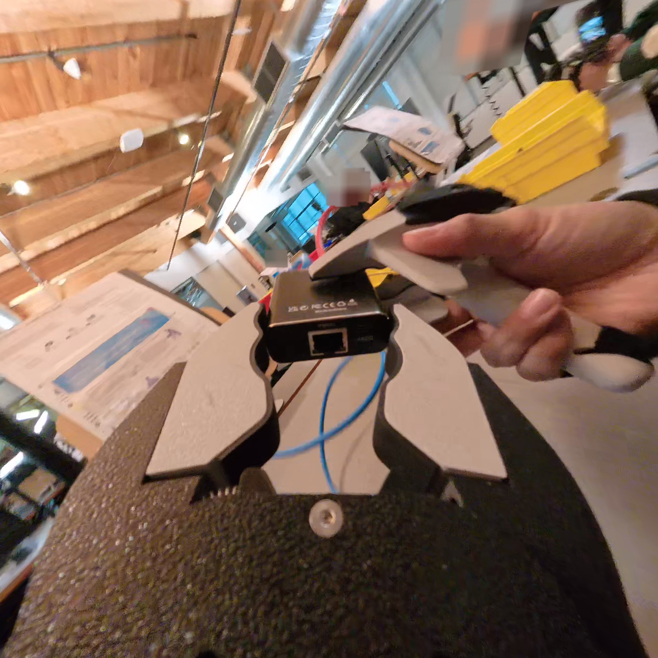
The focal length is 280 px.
[request] The small black switch at <320, 313> or the poster board at <107, 341>, farther from camera?
[reply] That's the poster board.
[request] Is the surface at <163, 645> further away from the camera than the grey table at <569, 445>?
[reply] no
[request] In terms of depth, which comes first from the camera: the surface at <129, 422> or the surface at <39, 233>?
[reply] The surface at <129, 422>, I think.
[request] Could you estimate how far the surface at <624, 38> is from the camera?
[reply] Looks like 0.792m.
